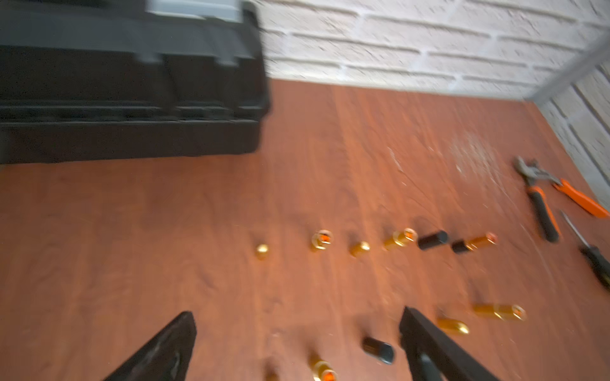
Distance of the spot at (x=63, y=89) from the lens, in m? 0.226 m
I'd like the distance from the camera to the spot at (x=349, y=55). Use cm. 48.9 cm
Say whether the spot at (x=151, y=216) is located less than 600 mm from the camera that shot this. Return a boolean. true
